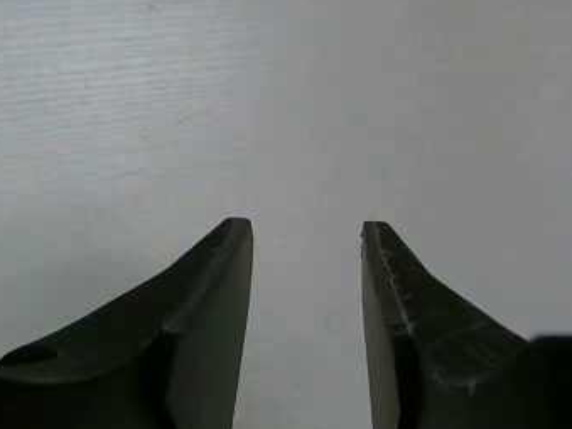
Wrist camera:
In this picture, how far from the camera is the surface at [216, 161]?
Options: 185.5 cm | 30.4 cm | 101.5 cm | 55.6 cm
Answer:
30.4 cm
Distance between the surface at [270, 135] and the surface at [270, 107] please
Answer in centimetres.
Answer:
1.4 cm
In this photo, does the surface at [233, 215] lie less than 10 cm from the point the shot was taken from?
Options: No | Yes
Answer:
No
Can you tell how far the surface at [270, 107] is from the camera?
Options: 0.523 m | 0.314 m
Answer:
0.314 m
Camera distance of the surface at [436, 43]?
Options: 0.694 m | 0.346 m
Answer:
0.346 m
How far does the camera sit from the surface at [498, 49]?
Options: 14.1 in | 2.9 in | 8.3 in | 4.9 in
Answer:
14.1 in
